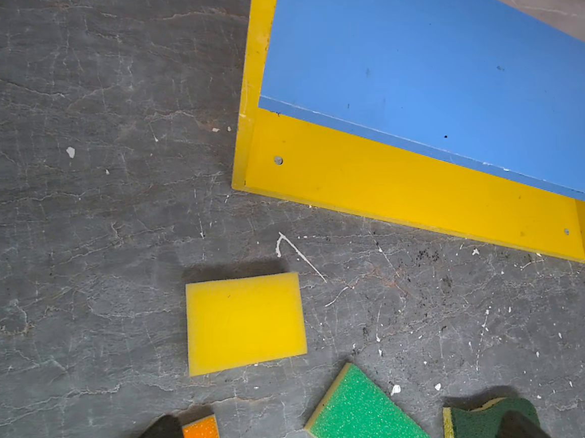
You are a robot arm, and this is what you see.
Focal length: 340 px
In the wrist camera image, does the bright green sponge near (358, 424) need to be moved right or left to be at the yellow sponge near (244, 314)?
left
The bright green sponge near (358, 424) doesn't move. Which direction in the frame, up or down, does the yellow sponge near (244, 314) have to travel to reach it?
down
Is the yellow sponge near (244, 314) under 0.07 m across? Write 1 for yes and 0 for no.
0
